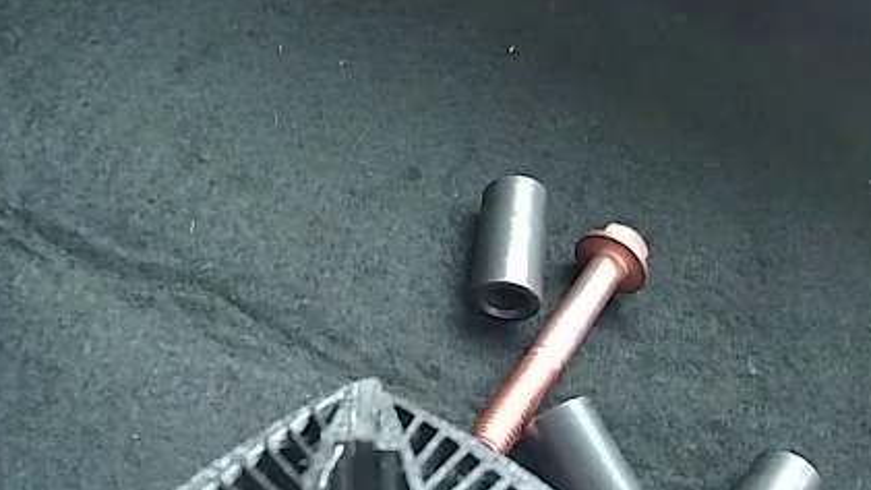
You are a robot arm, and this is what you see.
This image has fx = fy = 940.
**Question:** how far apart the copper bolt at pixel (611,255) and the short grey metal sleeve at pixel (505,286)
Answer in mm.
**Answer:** 35mm

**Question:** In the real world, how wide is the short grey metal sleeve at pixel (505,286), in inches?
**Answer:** 0.6in

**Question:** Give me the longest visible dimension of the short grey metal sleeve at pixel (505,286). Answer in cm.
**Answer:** 3.5cm

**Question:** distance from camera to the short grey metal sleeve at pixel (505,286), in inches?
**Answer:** 8.6in

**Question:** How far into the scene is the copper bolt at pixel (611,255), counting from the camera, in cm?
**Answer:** 23.9cm

